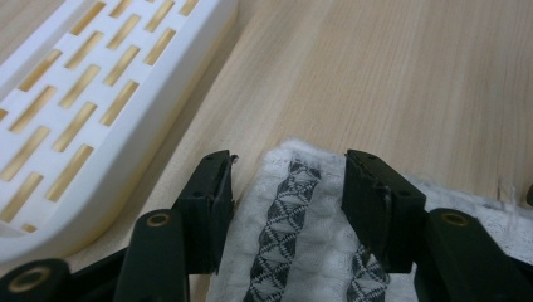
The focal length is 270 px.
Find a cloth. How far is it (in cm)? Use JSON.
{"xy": [293, 256], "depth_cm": 9.7}
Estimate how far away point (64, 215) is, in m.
0.080
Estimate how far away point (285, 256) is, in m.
0.097
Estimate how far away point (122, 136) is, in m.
0.091
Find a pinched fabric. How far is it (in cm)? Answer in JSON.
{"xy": [270, 267], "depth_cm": 9.5}
